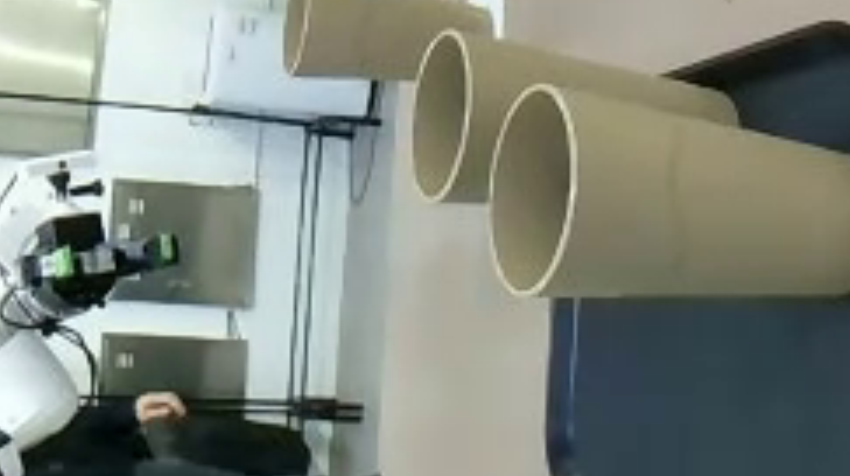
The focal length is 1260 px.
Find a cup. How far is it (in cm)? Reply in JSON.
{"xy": [620, 204], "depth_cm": 47.9}
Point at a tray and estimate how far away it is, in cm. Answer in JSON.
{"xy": [722, 432], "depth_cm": 65.7}
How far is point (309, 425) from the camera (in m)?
4.458
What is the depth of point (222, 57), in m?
4.269
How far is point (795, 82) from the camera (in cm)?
60.8
